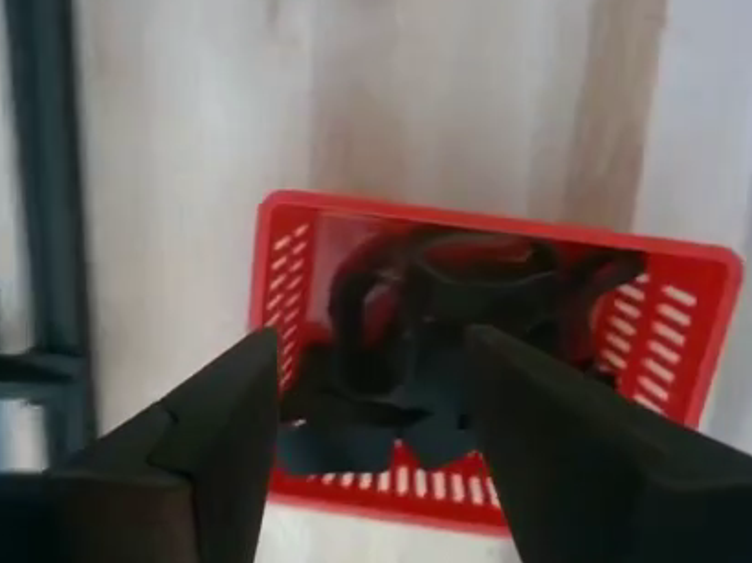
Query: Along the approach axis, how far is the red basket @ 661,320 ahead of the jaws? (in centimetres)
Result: 9.7 centimetres in the pointing direction.
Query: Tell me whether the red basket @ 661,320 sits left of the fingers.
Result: No
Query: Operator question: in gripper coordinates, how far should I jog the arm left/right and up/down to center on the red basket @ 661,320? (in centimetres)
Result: The gripper should go 11.2 centimetres right and 4.4 centimetres down.
